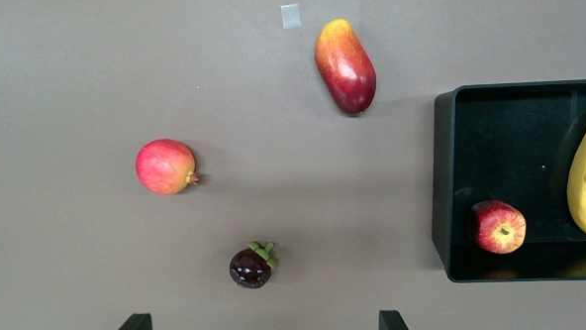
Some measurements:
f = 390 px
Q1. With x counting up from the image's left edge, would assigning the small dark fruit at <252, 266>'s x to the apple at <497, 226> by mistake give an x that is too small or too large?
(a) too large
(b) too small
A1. (b)

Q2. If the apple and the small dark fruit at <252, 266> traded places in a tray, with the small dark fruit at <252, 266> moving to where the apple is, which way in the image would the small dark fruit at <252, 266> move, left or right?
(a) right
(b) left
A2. (a)

